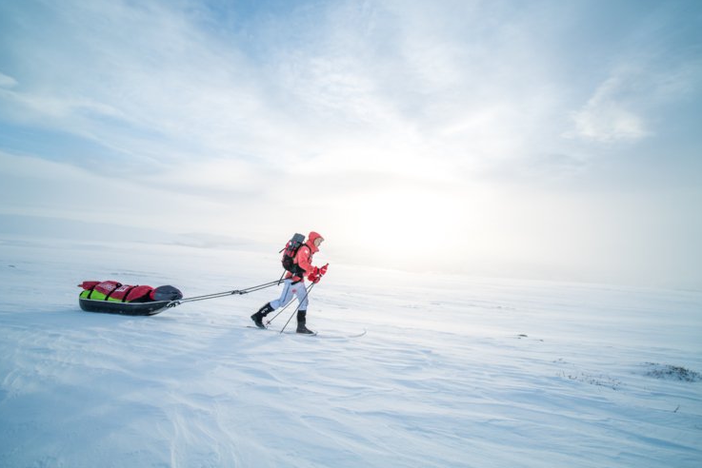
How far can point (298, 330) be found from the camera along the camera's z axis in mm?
7349

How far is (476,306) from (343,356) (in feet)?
50.9

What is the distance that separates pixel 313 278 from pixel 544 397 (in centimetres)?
508

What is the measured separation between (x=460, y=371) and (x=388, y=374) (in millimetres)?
1465

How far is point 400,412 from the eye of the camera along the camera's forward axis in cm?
368

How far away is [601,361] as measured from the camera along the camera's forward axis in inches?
282

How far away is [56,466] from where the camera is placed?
235 centimetres

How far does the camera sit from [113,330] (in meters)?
6.15

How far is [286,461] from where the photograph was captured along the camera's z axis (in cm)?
264

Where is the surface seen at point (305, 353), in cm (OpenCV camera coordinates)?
(-89, 235, 572)

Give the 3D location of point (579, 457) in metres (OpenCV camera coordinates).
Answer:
(2.40, 2.36, 3.07)

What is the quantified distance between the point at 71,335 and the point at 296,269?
4.49 metres

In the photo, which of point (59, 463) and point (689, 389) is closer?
point (59, 463)

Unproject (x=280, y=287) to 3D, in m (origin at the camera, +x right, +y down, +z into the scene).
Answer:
(-5.34, 4.16, 22.29)

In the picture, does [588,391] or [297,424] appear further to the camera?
[588,391]

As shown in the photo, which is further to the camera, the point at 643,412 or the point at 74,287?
the point at 74,287

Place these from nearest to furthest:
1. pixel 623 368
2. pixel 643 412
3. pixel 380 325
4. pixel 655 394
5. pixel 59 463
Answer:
pixel 59 463 → pixel 643 412 → pixel 655 394 → pixel 623 368 → pixel 380 325

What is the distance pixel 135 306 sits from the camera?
24.8 feet

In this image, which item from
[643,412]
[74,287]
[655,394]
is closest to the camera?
[643,412]

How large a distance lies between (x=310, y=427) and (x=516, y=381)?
12.7 ft

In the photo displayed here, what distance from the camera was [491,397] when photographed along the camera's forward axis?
172 inches

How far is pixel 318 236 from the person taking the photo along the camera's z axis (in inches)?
308

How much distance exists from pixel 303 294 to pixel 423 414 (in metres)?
4.54
